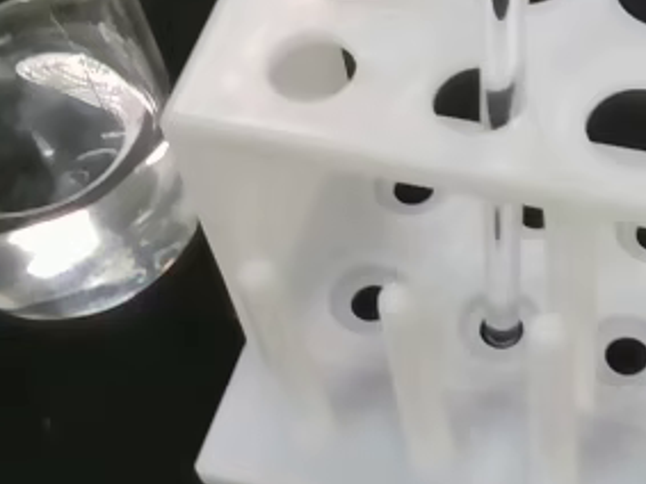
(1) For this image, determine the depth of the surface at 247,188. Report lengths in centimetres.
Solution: 26.2 centimetres
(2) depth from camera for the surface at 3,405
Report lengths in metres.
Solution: 0.323 metres
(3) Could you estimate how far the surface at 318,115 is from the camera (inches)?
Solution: 9.5 inches
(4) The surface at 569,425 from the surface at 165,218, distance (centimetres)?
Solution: 11.2 centimetres
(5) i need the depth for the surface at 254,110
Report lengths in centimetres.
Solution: 24.3 centimetres
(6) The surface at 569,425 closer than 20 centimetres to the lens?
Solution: no
